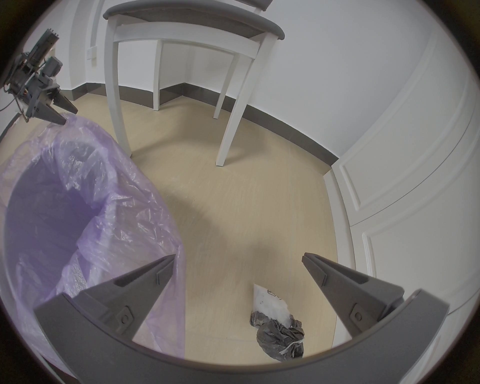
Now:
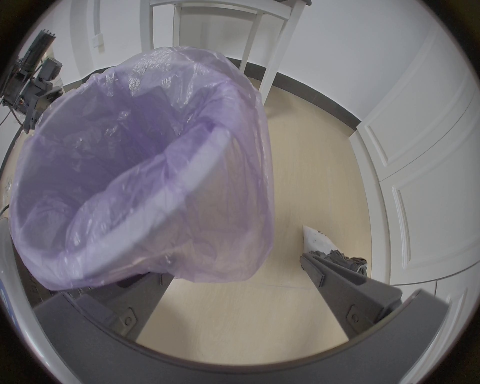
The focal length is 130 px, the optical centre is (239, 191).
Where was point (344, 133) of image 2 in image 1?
[319, 171]
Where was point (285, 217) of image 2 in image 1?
[236, 274]
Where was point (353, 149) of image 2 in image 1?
[326, 188]
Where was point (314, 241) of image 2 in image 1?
[260, 303]
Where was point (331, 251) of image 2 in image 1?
[271, 320]
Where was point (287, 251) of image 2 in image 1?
[234, 308]
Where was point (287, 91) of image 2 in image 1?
[264, 128]
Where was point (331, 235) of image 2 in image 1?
[285, 291]
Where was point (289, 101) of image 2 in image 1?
[264, 139]
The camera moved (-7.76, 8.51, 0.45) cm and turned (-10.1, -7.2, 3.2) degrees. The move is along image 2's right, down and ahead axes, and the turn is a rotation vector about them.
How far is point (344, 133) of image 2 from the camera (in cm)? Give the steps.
In image 1: (319, 171)
Lens distortion: too large to triangulate
Depth by eye ≈ 64.3 cm
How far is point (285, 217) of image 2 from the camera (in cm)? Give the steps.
In image 1: (236, 274)
Lens distortion: too large to triangulate
Depth by eye ≈ 31.7 cm
